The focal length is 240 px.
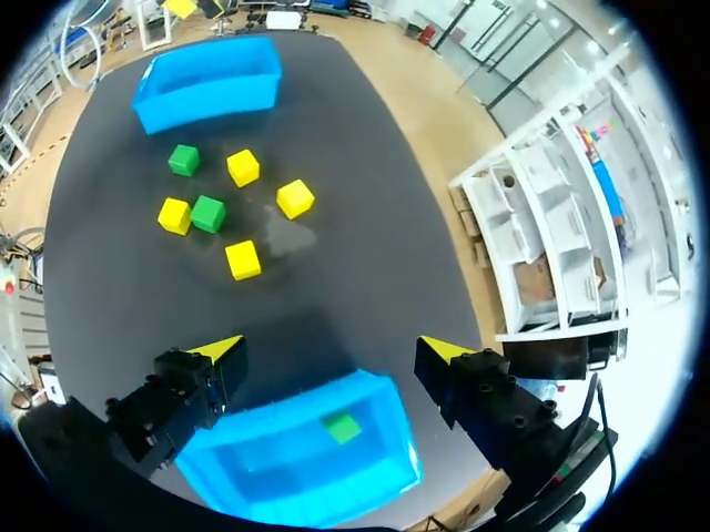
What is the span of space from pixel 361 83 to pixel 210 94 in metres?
0.302

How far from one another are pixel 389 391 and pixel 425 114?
6.437 feet

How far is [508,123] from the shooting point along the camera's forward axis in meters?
1.989

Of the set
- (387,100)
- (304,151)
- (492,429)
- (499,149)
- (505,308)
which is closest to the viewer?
(492,429)

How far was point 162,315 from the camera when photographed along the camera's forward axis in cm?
20.2

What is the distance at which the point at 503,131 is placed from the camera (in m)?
2.026

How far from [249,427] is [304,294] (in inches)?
6.12

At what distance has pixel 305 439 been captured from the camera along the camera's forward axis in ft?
0.685

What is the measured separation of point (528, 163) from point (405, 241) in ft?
3.909

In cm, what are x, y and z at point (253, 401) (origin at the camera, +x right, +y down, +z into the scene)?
(-9.6, 15.7, 20.9)

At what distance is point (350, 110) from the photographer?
13.81 inches

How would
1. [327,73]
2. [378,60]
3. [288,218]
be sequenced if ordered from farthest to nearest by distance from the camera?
[378,60] > [327,73] > [288,218]

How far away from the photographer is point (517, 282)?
3.958 ft

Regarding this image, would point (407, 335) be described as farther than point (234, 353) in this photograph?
Yes

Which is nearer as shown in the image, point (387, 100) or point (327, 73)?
point (327, 73)

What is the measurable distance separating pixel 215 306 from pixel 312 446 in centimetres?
19.7

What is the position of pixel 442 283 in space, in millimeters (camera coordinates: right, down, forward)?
(145, 35, 315)

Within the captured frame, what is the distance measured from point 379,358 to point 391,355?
0.015m

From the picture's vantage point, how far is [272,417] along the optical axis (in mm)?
178

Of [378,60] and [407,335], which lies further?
[378,60]

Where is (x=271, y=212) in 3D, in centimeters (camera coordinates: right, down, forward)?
(-8.4, -5.6, 26.9)

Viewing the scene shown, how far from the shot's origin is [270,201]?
27.2 centimetres

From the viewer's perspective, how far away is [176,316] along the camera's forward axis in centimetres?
20.8
